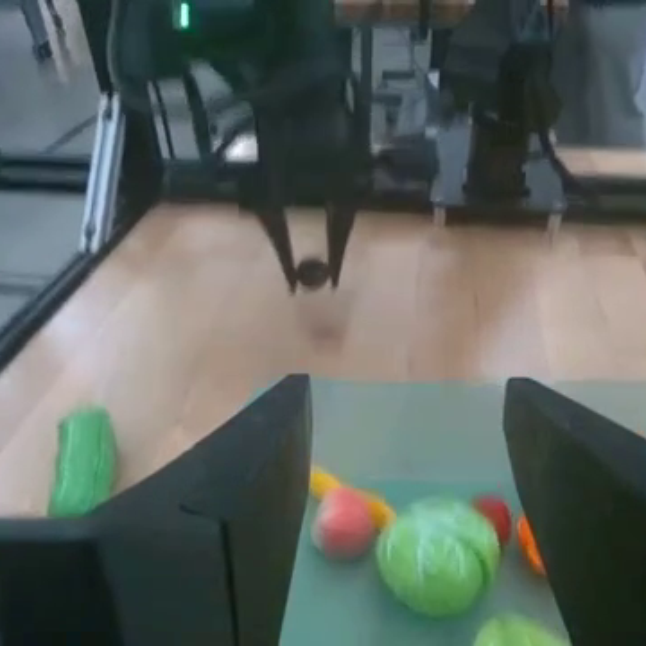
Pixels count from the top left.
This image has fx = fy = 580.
### Looking at the image, is the pink ball near [343, 532] situated on the gripper's left or right? Use a full sentence.
In the photo, the pink ball near [343, 532] is found to the left of the gripper.

### Looking through the wrist camera, do I go up or down to face the pink ball near [343, 532] head-on? Use a full sentence.
In this camera frame, the fingers aim at the pink ball near [343, 532] once they move down.

### How far ahead, along the approach direction, is the pink ball near [343, 532] from the gripper fingers (mm)? Use a full sentence.
The remaining forward travel before the fingers are even with the pink ball near [343, 532] is 126 mm.

